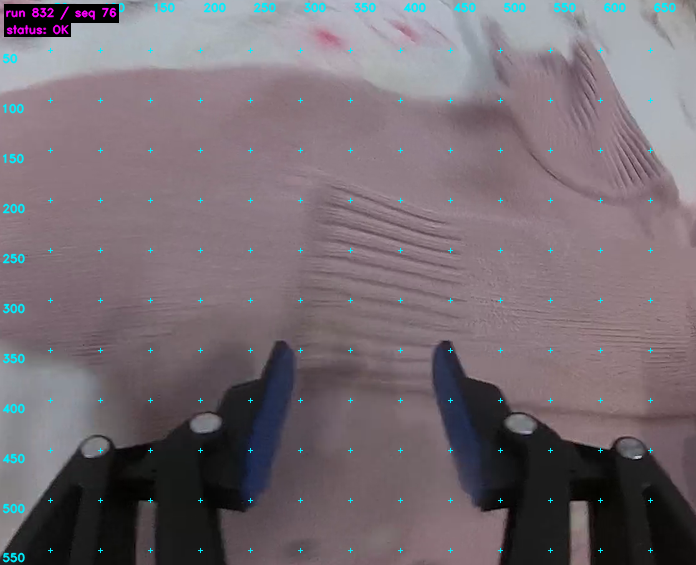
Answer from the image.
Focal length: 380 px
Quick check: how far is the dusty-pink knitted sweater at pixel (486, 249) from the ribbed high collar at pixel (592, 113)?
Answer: ~173 mm
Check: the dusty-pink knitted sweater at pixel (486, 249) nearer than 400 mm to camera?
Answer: yes
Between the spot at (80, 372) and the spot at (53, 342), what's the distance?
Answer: ~18 mm
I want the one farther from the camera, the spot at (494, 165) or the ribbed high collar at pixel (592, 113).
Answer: the ribbed high collar at pixel (592, 113)
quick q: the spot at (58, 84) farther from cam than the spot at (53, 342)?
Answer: yes
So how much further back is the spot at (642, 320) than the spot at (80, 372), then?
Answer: ~61 mm
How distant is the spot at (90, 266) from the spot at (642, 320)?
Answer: ~297 mm
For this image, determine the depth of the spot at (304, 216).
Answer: ~168 mm
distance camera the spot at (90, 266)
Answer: ~138 mm
